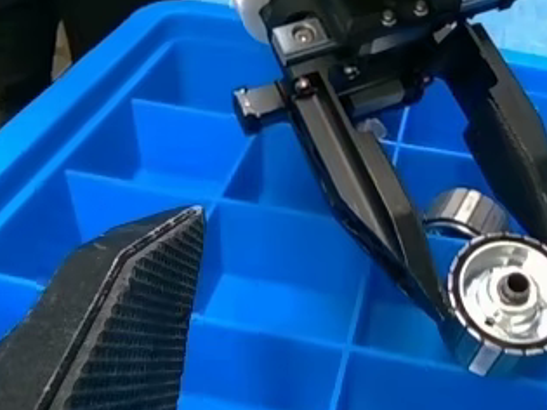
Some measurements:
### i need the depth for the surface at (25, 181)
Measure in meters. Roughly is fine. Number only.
0.22

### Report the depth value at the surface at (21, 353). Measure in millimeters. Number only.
70

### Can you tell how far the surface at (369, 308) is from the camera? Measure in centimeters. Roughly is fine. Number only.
22

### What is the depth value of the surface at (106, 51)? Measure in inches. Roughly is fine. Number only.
11

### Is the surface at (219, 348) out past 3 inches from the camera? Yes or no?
Yes

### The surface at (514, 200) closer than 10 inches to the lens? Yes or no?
Yes

